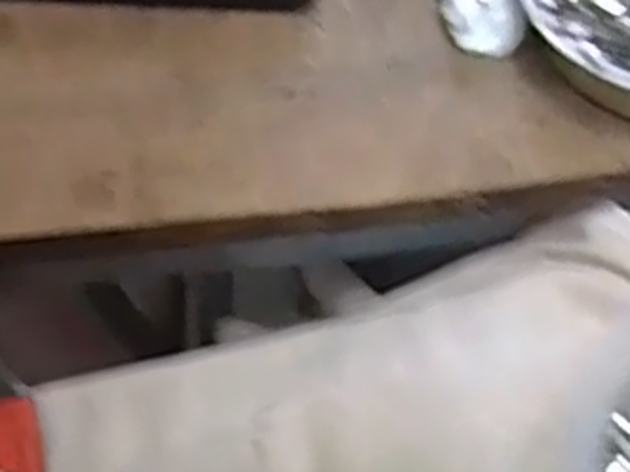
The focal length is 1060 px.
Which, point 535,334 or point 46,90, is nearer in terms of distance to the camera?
point 535,334

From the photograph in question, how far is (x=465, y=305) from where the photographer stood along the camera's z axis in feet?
1.200

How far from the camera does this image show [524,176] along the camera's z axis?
0.353m

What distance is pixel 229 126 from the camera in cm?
37.2

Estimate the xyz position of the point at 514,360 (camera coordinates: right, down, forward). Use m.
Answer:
(0.064, 0.040, 0.336)

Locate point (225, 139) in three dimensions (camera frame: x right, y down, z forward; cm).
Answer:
(-3.0, -3.3, 37.0)

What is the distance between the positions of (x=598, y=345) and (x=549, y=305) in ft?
0.081

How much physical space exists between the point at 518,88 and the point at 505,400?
0.113 m

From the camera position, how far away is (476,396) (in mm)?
330

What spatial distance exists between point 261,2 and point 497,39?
8.8cm

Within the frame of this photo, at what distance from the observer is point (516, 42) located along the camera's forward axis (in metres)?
0.379

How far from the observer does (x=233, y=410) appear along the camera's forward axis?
0.340 m

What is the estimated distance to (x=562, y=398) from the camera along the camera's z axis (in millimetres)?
325

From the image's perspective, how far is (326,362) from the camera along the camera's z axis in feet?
1.150

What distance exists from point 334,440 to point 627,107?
0.149 m

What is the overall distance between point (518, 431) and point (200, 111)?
153 mm

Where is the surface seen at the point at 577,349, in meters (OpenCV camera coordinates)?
(0.085, 0.037, 0.334)

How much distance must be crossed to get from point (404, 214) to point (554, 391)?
0.254ft

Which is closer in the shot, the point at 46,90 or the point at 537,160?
the point at 537,160

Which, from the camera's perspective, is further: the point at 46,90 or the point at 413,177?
the point at 46,90

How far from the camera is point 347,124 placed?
0.374m
